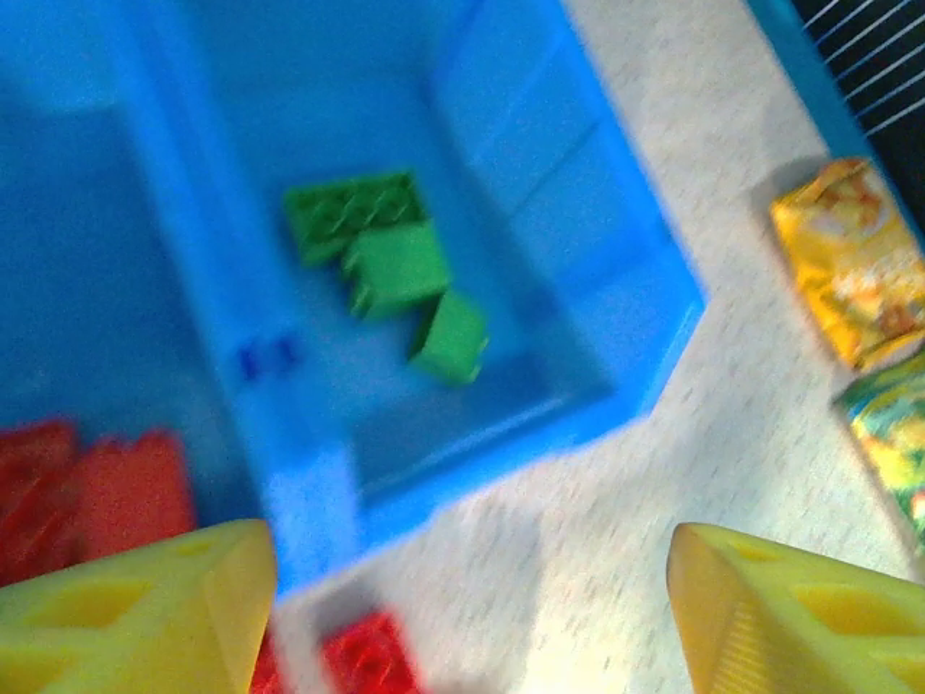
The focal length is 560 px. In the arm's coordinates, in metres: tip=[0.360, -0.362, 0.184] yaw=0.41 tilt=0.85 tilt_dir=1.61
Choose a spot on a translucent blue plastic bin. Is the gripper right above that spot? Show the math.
Translucent blue plastic bin: pixel (622, 246)
Spot straight below the gripper: (357, 538)
Gap right in the picture ≈ 0.093 m
Gap up in the picture ≈ 0.109 m
Picture right, in the arm's axes = (cos(yaw), sin(yaw)) = (cos(0.41), sin(0.41)) = (0.917, 0.399)
Picture up, in the arm's axes = (-sin(yaw), cos(yaw)) = (-0.399, 0.917)
Move = gap right · picture right + gap up · picture up = 0.093 · (0.917, 0.399) + 0.109 · (-0.399, 0.917) = (0.042, 0.137) m
Goal = tip + move = (0.360, -0.362) + (0.042, 0.137) = (0.402, -0.225) m
Length of the move = √(0.042² + 0.137²) = 0.143 m
Lined up (within 0.02 m)? 0.143 ≥ 0.02, so no
